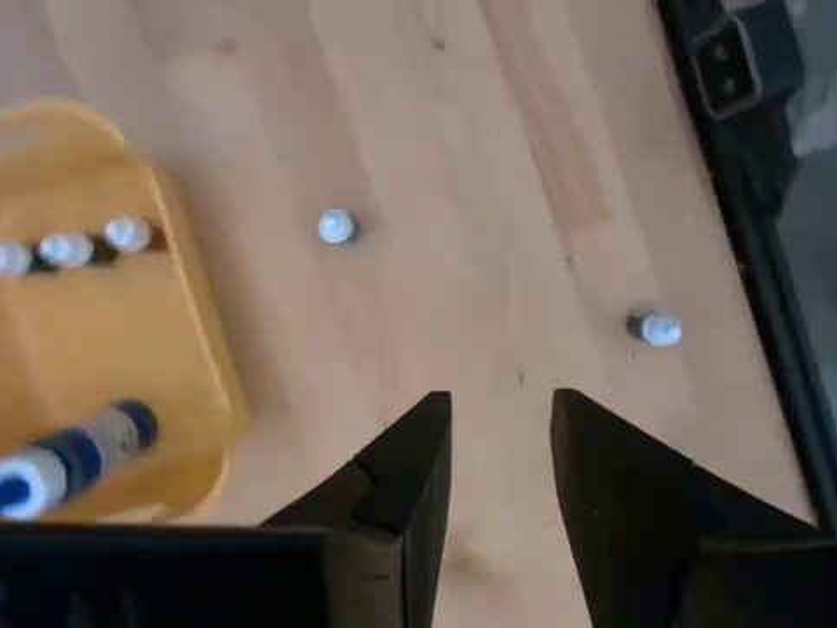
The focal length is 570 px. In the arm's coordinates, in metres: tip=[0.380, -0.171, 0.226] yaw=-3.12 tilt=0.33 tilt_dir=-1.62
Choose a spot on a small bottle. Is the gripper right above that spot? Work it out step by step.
Small bottle: pixel (37, 478)
Going straight down, the gripper lands at: (445, 344)
Error right in the picture ≈ -0.184 m
Error up in the picture ≈ -0.052 m
Picture right, in the arm's axes = (cos(yaw), sin(yaw)) = (cos(-3.12), sin(-3.12)) = (-1.000, -0.022)
Picture up, in the arm's axes = (-sin(yaw), cos(yaw)) = (0.022, -1.000)
Move = error right × picture right + error up × picture up = -0.184 × (-1.000, -0.022) + (-0.052) × (0.022, -1.000) = (0.183, 0.056) m
Target = tip + move = (0.380, -0.171) + (0.183, 0.056) = (0.563, -0.115) m
Length of the move = √(0.183² + 0.056²) = 0.191 m
Lined up (within 0.02 m)? 0.191 ≥ 0.02, so no
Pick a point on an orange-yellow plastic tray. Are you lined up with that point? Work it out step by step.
Orange-yellow plastic tray: pixel (9, 351)
Going straight down, the gripper lands at: (445, 344)
Error right in the picture ≈ -0.254 m
Error up in the picture ≈ -0.002 m
Picture right, in the arm's axes = (cos(yaw), sin(yaw)) = (cos(-3.12), sin(-3.12)) = (-1.000, -0.022)
Picture up, in the arm's axes = (-sin(yaw), cos(yaw)) = (0.022, -1.000)
Move = error right × picture right + error up × picture up = -0.254 × (-1.000, -0.022) + (-0.002) × (0.022, -1.000) = (0.254, 0.008) m
Target = tip + move = (0.380, -0.171) + (0.254, 0.008) = (0.634, -0.163) m
Length of the move = √(0.254² + 0.008²) = 0.254 m
Lined up (within 0.02 m)? 0.254 ≥ 0.02, so no
